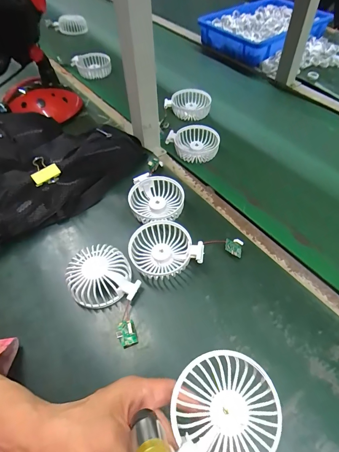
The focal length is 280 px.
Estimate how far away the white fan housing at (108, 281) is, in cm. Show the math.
Edges: (65, 280), (140, 281)
True span ~ 10.4 cm
Apparent span = sqrt((140 - 65)**2 + (281 - 280)**2) = 75 px
Depth = focal length * true span / apparent span = 280 * 10.4 / 75 = 38.8 cm
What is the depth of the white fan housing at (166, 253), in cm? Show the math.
Edges: (127, 250), (203, 250)
True span ~ 11.3 cm
Apparent span = 203 - 127 = 76 px
Depth = focal length * true span / apparent span = 280 * 11.3 / 76 = 41.6 cm
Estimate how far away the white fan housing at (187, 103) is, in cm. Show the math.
Edges: (163, 105), (211, 105)
True span ~ 10.8 cm
Apparent span = 211 - 163 = 48 px
Depth = focal length * true span / apparent span = 280 * 10.8 / 48 = 63.0 cm
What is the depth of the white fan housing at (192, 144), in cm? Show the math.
Edges: (165, 142), (220, 142)
True span ~ 11.0 cm
Apparent span = 220 - 165 = 55 px
Depth = focal length * true span / apparent span = 280 * 11.0 / 55 = 56.0 cm
